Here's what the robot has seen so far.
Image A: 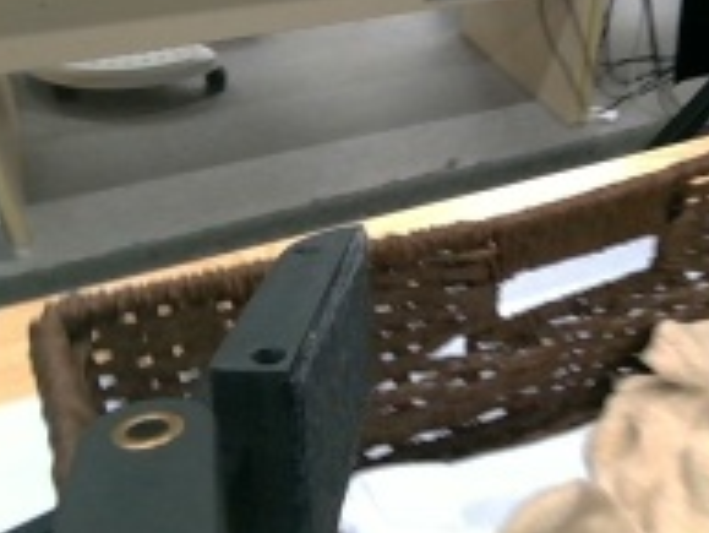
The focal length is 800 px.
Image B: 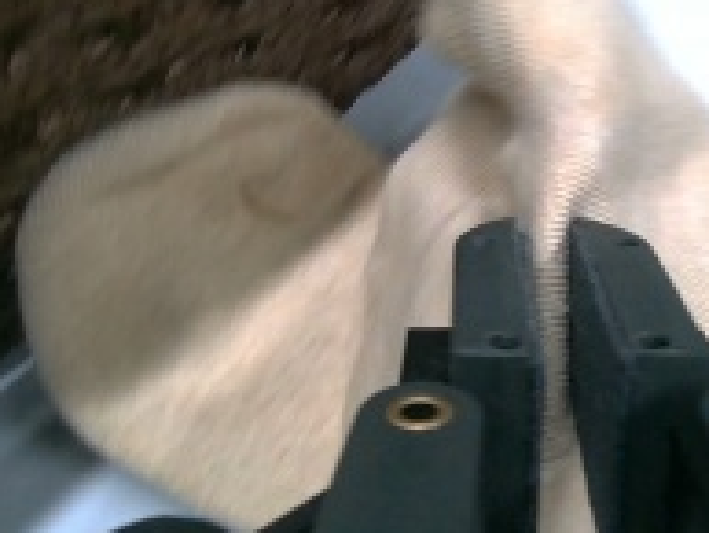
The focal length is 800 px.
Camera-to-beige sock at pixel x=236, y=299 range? 0.15 metres
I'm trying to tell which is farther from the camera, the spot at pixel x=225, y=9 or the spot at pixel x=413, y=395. the spot at pixel x=225, y=9
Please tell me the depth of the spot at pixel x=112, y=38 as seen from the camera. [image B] 0.13 metres
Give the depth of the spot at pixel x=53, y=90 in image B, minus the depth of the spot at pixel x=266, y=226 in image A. -1.40 metres
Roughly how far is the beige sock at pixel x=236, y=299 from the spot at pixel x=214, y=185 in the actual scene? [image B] 0.02 metres
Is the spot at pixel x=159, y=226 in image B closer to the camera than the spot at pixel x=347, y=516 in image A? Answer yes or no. yes
